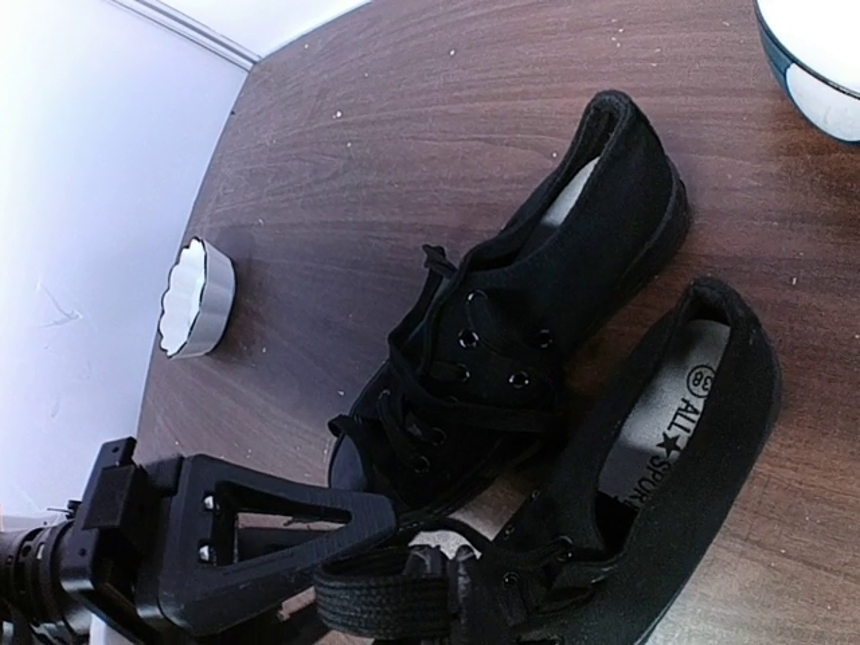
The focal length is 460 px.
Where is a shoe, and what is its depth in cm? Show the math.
Pixel: (466, 397)
Edges: (426, 259), (576, 350)
Apparent span = √((576 − 426)² + (350 − 259)²) = 175 px
Physical span ≈ 7.8 cm
Distance = focal length × physical span ÷ apparent span = 460 × 7.8 ÷ 175 = 20.5 cm
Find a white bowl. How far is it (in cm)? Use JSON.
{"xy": [202, 285], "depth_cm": 42.0}
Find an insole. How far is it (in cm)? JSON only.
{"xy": [661, 423], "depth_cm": 16.5}
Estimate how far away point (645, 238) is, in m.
0.17
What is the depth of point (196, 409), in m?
0.47
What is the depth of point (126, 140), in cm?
58.2
